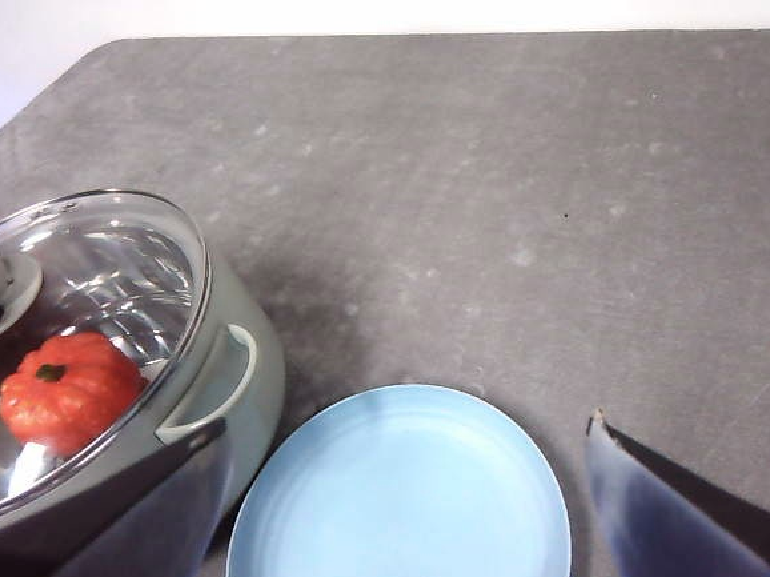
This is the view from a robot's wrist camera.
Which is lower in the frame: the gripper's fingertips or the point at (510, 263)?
The gripper's fingertips are lower in the frame.
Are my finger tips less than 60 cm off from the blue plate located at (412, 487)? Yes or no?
Yes.
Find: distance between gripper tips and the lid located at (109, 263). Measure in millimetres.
369 mm, roughly.
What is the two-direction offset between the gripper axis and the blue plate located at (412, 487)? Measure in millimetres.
You'd move 3 mm right and 168 mm down.
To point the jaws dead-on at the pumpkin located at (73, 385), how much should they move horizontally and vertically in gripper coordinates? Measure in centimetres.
Go 20.0 cm left and 9.6 cm down.
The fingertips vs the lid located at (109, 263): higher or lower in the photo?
In the photo, the fingertips appear lower than the lid located at (109, 263).
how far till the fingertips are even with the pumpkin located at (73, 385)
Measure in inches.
That'd be 8.2 in.
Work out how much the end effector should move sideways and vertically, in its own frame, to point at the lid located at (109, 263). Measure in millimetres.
You'd move 212 mm left and 46 mm down.
